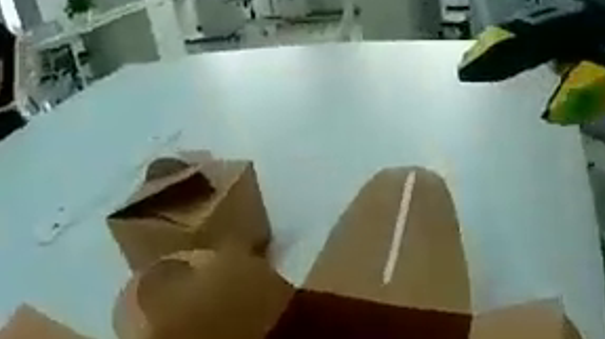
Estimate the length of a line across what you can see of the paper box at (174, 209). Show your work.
Physical size: about 12.9 cm
Opposite edges: (107, 220), (259, 197)
Apparent size = sqrt((259 - 107)^2 + (220 - 197)^2) = 154 px
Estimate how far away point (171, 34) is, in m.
3.817
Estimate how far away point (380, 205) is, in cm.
24.9
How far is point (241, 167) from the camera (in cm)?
37.0
